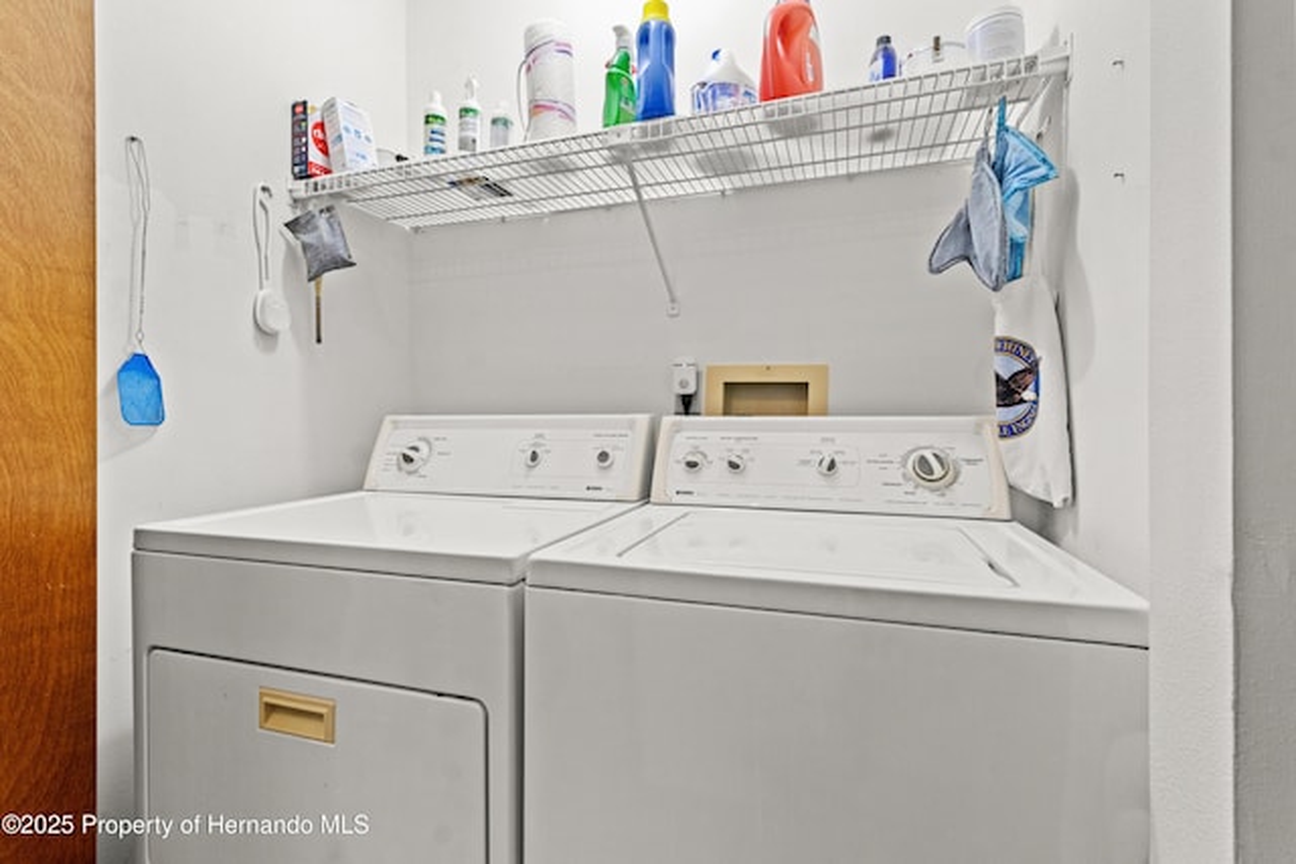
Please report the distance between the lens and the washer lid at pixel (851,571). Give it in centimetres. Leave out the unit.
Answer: 91.2
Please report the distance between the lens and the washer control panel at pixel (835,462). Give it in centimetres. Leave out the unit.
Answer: 138.6
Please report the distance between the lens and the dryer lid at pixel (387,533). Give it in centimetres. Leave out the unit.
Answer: 114.9
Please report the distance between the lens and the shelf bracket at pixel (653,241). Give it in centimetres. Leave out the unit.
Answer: 163.8
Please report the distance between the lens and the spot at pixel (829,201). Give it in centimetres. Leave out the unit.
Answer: 157.5
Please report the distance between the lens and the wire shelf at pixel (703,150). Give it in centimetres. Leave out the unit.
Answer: 144.9
